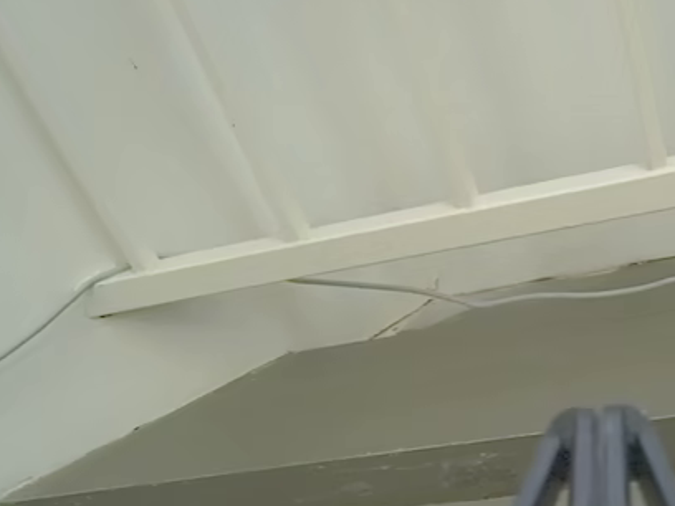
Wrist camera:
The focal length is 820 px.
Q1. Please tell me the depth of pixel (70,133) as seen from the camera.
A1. Roughly 94.8 centimetres

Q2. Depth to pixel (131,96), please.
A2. Roughly 99.1 centimetres

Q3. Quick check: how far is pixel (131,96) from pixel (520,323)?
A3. Roughly 49.0 centimetres

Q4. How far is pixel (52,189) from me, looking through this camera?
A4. Roughly 97.8 centimetres

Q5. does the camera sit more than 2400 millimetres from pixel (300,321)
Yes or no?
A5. No

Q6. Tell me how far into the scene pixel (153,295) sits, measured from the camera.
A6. Roughly 97.8 centimetres

